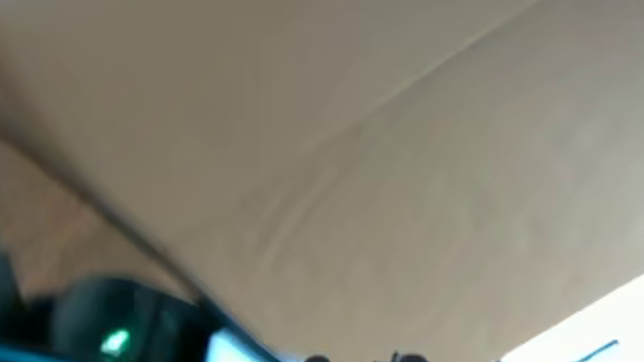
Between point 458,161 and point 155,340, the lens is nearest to point 155,340.
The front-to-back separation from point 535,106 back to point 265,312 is 14 cm.
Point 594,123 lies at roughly 84 cm from the camera.
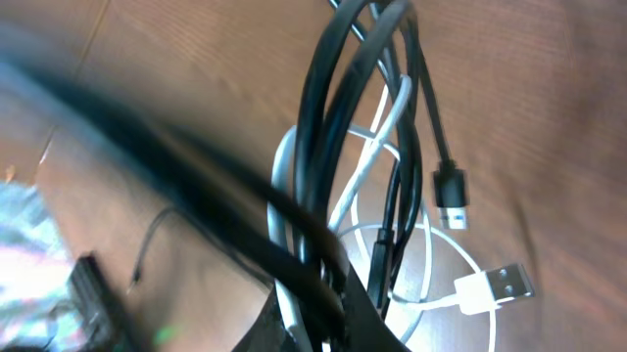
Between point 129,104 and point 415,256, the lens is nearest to point 415,256.
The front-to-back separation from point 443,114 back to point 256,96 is 12 cm.
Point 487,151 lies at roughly 26 cm from the camera.
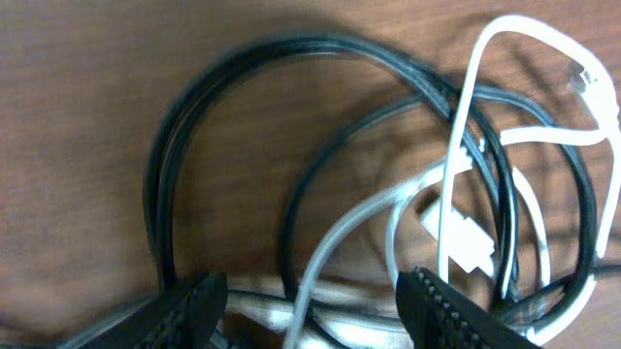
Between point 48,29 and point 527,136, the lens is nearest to point 48,29.
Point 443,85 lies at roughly 12 cm from the camera.
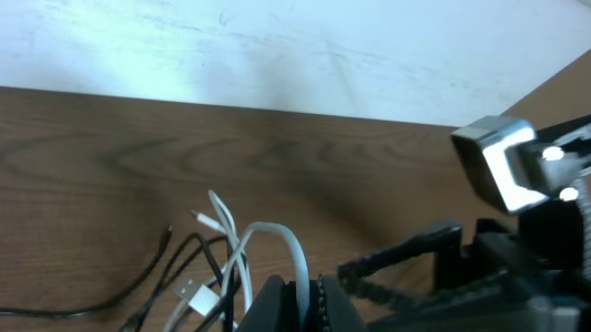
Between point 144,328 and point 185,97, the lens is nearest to point 144,328.
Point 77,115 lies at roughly 47 cm from the camera.
